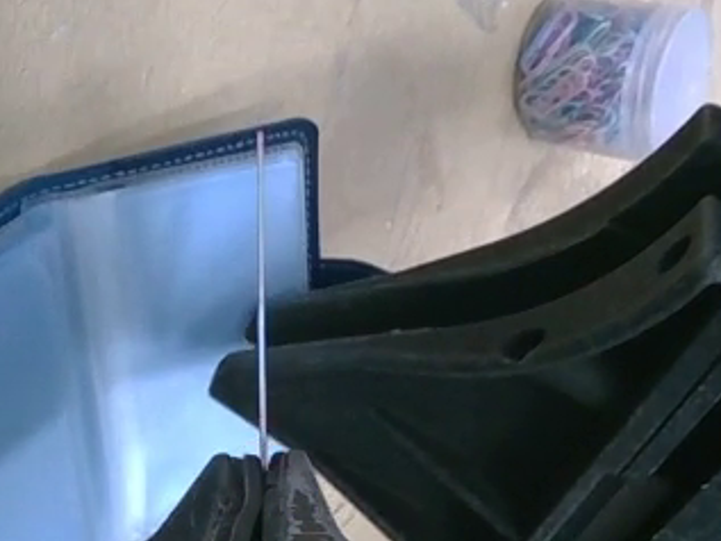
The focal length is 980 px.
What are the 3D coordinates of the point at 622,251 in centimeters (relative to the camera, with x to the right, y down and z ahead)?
(5.4, -0.4, 20.8)

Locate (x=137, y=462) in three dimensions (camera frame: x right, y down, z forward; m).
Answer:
(-0.055, 0.047, 0.235)

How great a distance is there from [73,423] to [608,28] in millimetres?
248

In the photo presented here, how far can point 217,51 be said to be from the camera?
0.795 feet

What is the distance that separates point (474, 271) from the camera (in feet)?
0.722

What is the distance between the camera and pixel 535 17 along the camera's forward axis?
380mm

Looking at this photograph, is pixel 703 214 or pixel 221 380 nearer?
pixel 703 214

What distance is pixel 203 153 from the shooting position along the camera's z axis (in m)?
0.240

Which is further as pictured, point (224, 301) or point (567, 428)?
point (224, 301)

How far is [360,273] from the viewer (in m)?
0.280

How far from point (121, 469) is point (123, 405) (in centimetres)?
1.7

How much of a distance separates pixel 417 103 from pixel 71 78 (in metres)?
0.144

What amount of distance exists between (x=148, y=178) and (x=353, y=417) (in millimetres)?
72

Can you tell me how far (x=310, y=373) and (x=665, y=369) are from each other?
77 millimetres

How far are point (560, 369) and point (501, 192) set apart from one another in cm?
22.1

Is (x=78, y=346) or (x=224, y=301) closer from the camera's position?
(x=78, y=346)

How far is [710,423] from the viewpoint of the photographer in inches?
6.99

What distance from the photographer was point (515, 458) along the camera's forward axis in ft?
0.665

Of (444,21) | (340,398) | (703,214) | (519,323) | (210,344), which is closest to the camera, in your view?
(703,214)

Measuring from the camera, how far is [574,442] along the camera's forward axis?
0.194 metres

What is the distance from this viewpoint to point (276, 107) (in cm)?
26.7

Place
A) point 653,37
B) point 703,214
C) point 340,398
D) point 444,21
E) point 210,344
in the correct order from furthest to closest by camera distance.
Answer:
point 653,37 > point 444,21 > point 210,344 > point 340,398 > point 703,214

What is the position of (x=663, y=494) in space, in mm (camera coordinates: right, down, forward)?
(57, 43, 187)
